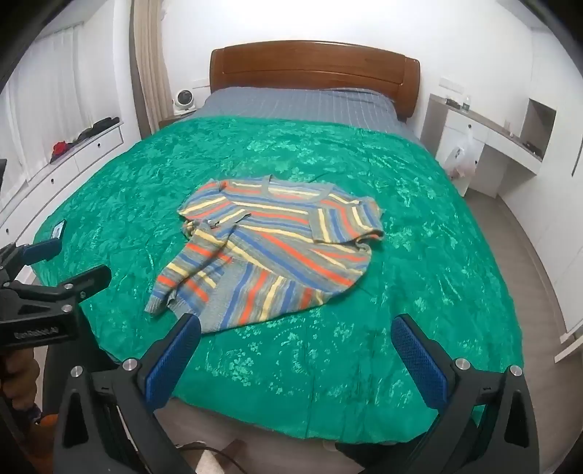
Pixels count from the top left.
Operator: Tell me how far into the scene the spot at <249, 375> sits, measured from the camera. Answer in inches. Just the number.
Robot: 10.4
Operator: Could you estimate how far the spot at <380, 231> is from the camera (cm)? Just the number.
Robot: 40.8
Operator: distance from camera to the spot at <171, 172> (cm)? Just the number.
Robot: 63.0
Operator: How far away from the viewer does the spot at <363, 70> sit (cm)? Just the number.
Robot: 134.3
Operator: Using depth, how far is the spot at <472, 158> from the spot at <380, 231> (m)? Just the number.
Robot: 1.662
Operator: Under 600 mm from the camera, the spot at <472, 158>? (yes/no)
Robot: no
